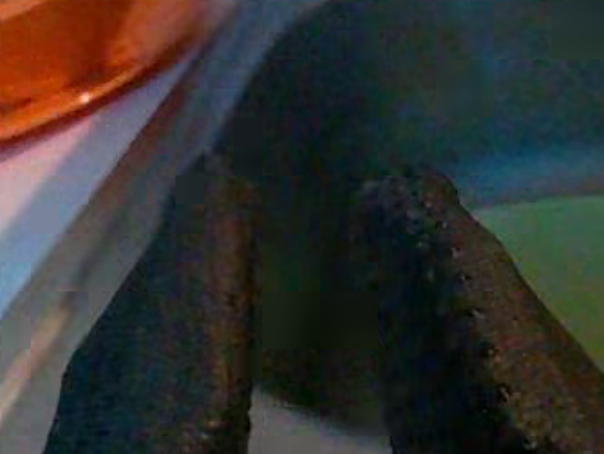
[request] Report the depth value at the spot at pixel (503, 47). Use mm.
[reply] 412
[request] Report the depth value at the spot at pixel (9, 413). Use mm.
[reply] 166
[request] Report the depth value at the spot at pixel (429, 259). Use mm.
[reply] 78
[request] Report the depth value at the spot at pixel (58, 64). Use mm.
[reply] 340
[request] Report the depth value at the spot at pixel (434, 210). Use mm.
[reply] 86
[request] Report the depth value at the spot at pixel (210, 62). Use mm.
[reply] 338
